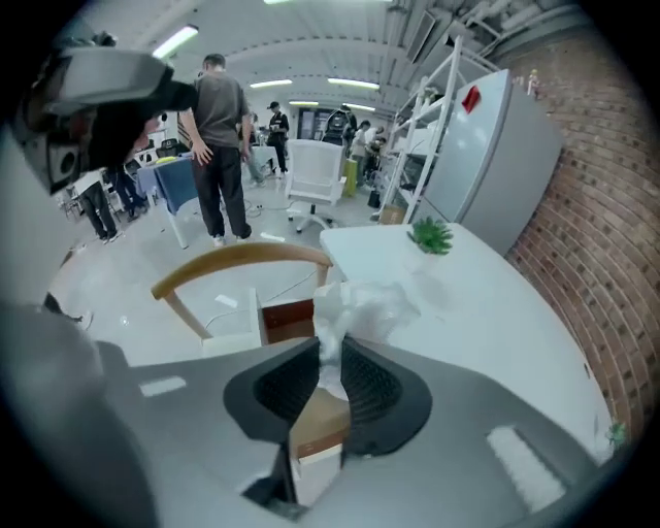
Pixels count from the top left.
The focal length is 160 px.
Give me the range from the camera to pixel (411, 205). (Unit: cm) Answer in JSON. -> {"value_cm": 110.7}
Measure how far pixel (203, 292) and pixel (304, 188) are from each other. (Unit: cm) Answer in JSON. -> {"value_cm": 113.3}
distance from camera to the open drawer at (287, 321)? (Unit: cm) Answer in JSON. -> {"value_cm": 35.1}
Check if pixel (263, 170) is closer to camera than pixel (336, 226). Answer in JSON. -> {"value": false}
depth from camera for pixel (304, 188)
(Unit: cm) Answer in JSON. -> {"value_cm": 125.6}
